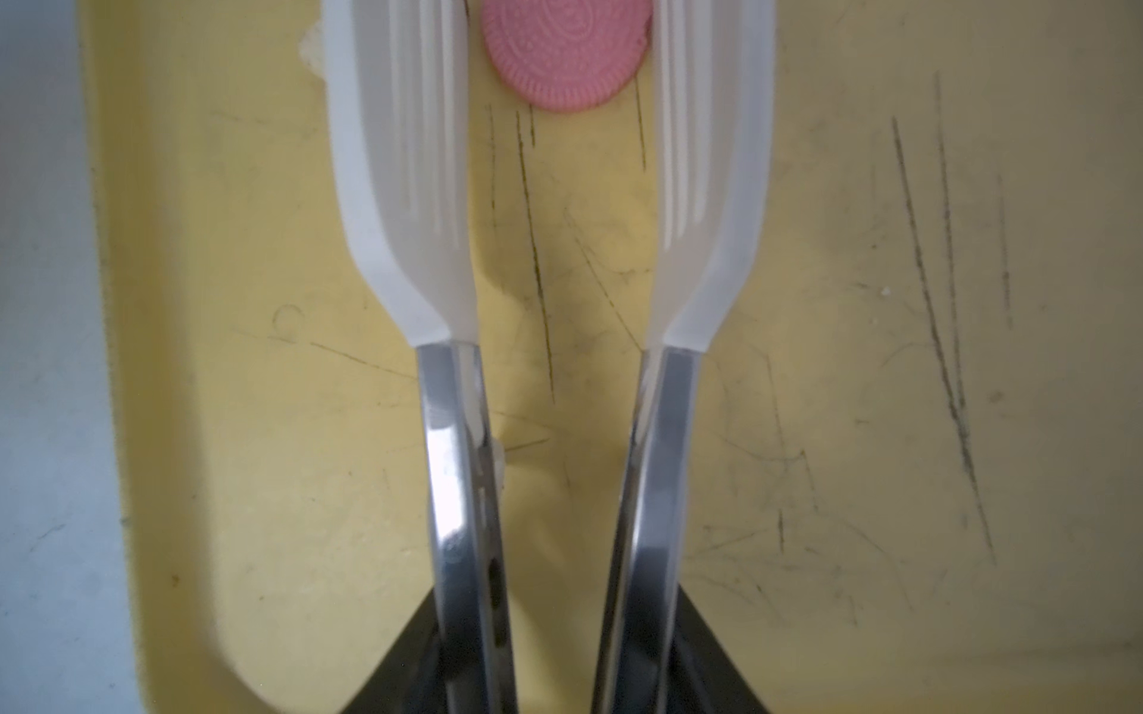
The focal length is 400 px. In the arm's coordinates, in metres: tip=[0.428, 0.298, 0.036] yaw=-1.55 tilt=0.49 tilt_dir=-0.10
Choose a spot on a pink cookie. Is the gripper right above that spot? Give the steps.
Pink cookie: at (567, 53)
Where the gripper would land: (556, 563)
Offset right in the image ≈ 0.002 m
Offset up in the image ≈ 0.123 m
Image right, in the arm's axes = (cos(yaw), sin(yaw)) = (cos(-1.55), sin(-1.55)) = (0.021, -1.000)
Image up, in the arm's axes = (-sin(yaw), cos(yaw)) = (1.000, 0.021)
Move = offset right · image right + offset up · image up = 0.002 · (0.021, -1.000) + 0.123 · (1.000, 0.021) = (0.123, 0.001) m
Goal = tip + move = (0.428, 0.298) + (0.123, 0.001) = (0.551, 0.299) m
Distance to move = √(0.123² + 0.001²) = 0.123 m
Lined up (within 0.02 m)? 0.123 ≥ 0.02, so no
